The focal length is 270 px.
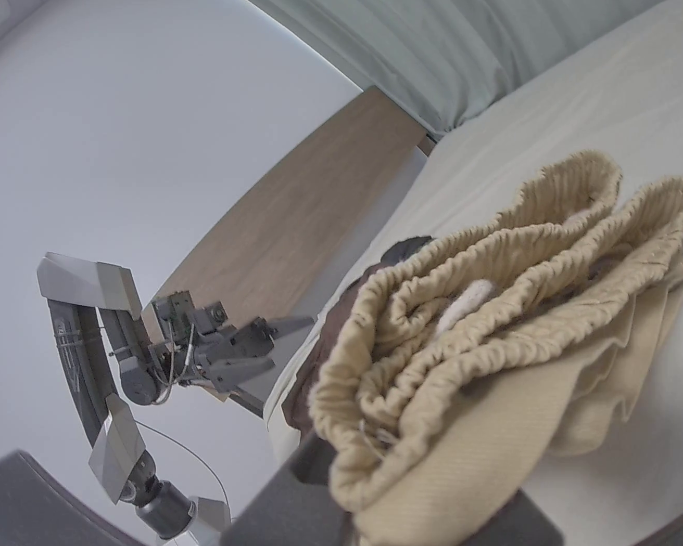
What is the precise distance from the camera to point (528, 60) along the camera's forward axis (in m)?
0.684

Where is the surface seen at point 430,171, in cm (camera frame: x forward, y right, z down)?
(99.1, 35.2, -40.6)

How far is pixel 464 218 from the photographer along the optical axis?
0.531 metres

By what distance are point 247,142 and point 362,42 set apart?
743 millimetres

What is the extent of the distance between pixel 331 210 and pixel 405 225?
1.169 ft

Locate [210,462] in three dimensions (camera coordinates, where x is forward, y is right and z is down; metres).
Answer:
(0.874, -0.505, 0.704)

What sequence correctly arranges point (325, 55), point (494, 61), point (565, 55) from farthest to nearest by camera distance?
point (325, 55)
point (494, 61)
point (565, 55)

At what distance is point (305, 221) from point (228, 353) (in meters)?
0.767

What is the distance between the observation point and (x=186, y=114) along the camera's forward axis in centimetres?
96.7

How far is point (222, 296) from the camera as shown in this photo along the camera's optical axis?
0.897 meters

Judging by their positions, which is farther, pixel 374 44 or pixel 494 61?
pixel 374 44

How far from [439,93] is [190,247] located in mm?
1255

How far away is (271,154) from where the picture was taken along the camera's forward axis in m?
1.069

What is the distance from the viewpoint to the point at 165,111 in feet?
3.079

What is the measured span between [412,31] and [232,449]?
178.2cm

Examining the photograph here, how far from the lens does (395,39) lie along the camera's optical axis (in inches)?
36.77

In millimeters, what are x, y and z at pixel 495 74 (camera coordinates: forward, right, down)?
(793, 601, -800)

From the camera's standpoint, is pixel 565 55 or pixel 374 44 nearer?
pixel 565 55

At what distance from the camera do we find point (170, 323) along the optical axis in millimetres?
329

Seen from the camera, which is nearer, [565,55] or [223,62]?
[565,55]

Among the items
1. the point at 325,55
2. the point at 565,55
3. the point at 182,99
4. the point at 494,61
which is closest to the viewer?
the point at 565,55

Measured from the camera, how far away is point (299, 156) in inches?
41.22

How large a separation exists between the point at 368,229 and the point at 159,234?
810mm
